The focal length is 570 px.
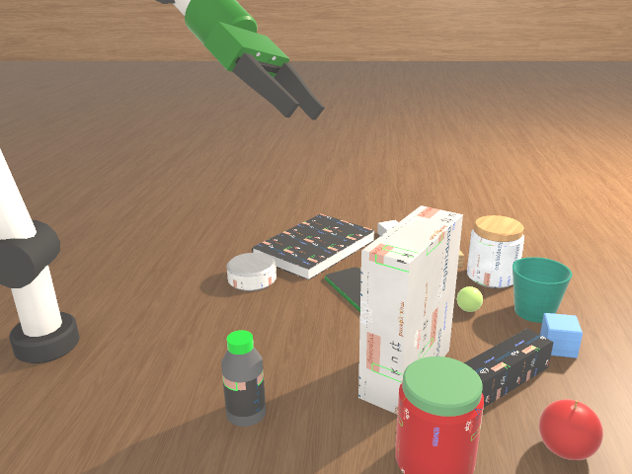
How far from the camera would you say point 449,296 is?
0.76 m

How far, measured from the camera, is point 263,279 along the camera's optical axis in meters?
0.97

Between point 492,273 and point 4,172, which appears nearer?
point 4,172

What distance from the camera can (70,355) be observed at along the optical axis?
0.82 metres

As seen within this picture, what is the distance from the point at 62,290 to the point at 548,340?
0.78 m

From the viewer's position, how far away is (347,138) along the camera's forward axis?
72.44 inches

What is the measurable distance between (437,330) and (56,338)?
1.727 feet

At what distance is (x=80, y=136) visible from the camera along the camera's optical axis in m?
1.91

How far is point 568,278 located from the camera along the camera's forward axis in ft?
2.77

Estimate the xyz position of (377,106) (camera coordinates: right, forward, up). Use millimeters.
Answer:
(245, 2267, 520)

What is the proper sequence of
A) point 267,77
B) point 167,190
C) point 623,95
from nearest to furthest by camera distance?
point 267,77 < point 167,190 < point 623,95

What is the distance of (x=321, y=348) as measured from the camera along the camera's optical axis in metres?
0.83

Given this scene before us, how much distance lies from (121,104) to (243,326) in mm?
1790

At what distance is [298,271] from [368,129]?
1.03 meters

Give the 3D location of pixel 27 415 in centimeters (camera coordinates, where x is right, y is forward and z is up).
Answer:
(-35.9, 70.9, -22.1)

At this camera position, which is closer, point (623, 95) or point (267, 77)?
point (267, 77)

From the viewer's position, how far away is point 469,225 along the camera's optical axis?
1208mm

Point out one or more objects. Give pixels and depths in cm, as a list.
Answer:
- cup (537, 292): 84.6 cm
- block (562, 334): 78.3 cm
- jar (438, 417): 55.7 cm
- book (315, 245): 108.2 cm
